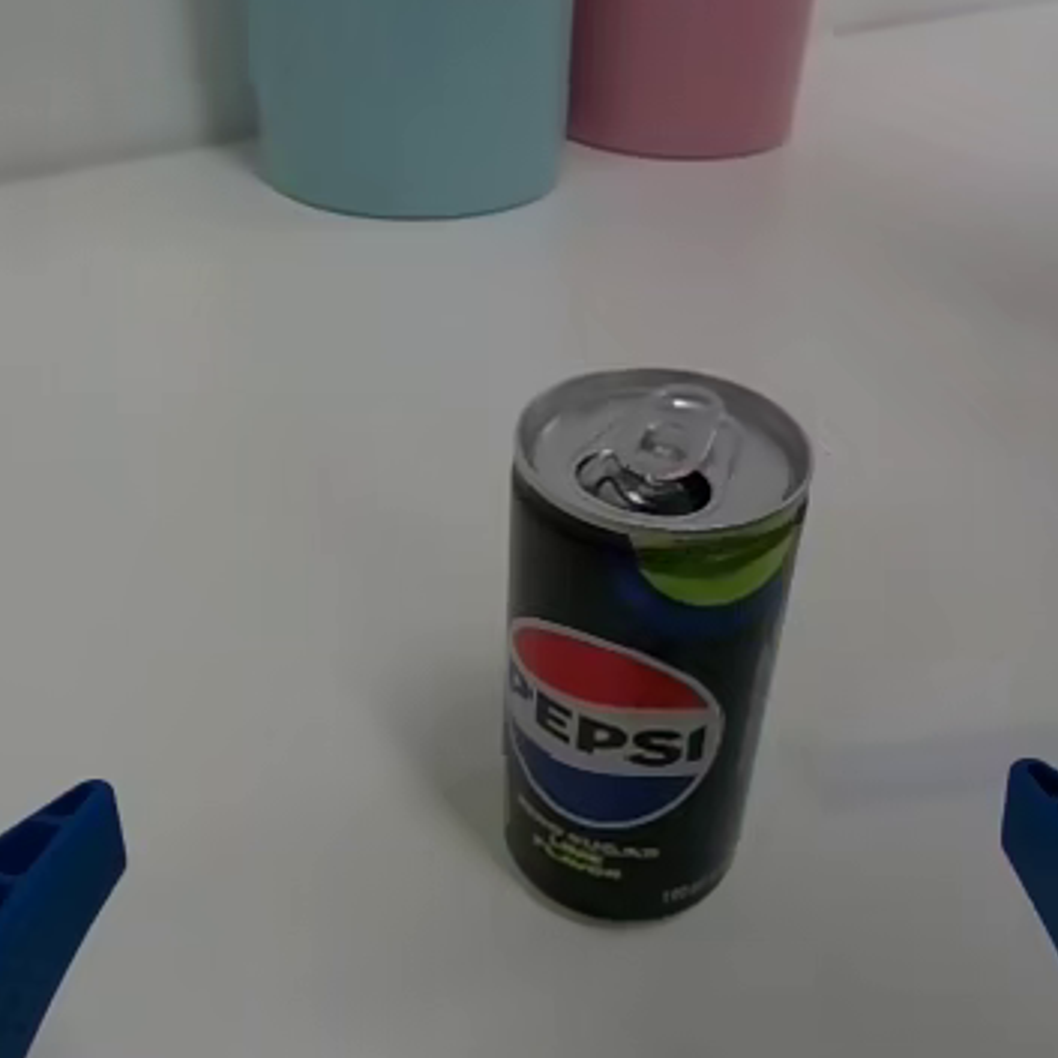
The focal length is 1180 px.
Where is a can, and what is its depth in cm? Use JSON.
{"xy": [651, 564], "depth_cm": 19.1}
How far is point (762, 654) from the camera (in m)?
0.21
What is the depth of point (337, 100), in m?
0.52
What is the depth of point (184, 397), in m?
0.41
